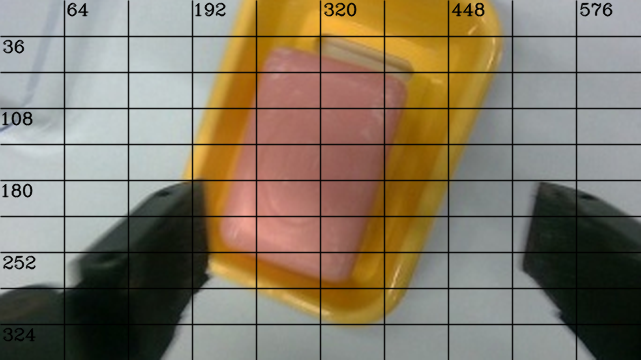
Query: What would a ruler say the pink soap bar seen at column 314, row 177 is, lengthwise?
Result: approx. 9.4 centimeters
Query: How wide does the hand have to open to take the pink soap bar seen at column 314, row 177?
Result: approx. 5.1 centimeters
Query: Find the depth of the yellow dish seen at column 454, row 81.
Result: approx. 15.2 centimeters
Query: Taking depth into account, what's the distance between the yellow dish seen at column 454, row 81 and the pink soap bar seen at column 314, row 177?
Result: approx. 6.4 centimeters
